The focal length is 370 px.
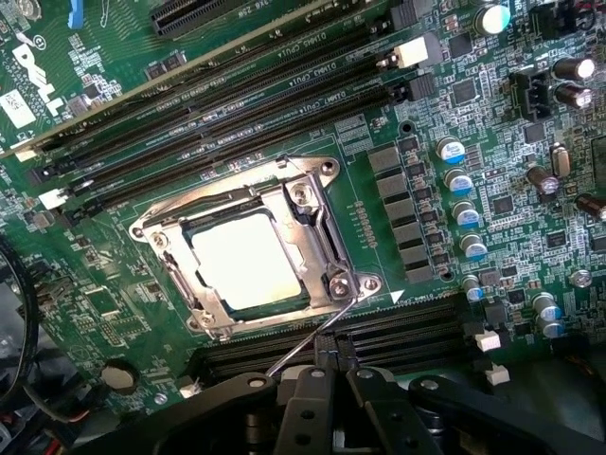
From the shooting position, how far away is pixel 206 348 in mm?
200

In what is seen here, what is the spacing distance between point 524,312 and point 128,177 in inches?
7.15

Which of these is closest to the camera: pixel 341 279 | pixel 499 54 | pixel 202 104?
pixel 499 54

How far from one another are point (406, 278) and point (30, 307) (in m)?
0.17

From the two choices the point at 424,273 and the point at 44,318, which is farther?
the point at 44,318

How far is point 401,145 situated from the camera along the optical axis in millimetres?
137

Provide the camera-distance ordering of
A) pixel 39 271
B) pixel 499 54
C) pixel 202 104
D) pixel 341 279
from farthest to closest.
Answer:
pixel 39 271
pixel 341 279
pixel 202 104
pixel 499 54

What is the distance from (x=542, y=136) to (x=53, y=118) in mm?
190

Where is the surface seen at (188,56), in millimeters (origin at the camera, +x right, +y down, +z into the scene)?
(-41, -64, 135)

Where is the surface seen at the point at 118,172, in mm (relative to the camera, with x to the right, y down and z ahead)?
(-78, -25, 158)

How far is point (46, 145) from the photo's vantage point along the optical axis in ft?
0.47

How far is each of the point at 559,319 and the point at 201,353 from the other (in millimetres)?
172

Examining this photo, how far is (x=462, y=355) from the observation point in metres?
0.17

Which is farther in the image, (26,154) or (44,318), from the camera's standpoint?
(44,318)

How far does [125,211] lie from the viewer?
0.555ft

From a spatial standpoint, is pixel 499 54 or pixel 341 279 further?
pixel 341 279

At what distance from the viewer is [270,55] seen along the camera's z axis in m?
0.13

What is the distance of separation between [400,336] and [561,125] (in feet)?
0.34

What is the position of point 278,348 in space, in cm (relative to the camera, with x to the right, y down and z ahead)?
(-1.2, 5.9, 18.7)

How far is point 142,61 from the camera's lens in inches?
5.43

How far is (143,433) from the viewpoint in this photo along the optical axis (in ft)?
0.25

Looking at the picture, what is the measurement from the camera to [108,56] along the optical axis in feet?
0.46

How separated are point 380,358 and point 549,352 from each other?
0.08 metres
